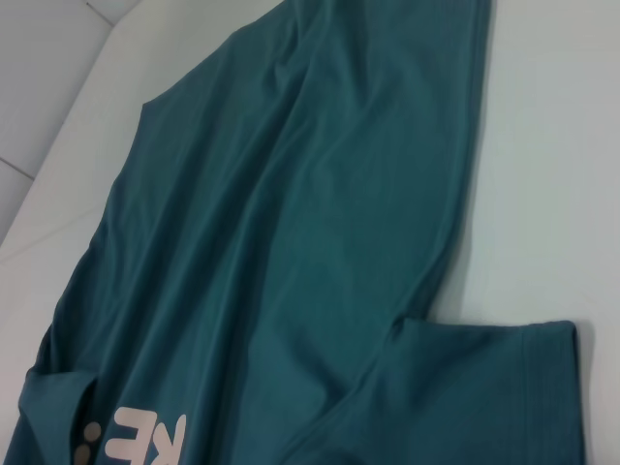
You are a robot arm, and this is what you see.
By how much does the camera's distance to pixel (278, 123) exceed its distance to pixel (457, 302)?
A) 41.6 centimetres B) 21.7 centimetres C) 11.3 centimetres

B) 21.7 centimetres

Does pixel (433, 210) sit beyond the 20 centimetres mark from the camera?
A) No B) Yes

B) Yes

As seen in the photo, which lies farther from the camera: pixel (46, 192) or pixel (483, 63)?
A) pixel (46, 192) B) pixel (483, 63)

A) pixel (46, 192)

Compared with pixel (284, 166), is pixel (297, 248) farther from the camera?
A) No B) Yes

A) No

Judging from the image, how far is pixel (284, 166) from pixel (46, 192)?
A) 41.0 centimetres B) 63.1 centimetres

B) 63.1 centimetres

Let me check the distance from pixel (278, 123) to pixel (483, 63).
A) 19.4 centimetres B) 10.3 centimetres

A) 19.4 centimetres

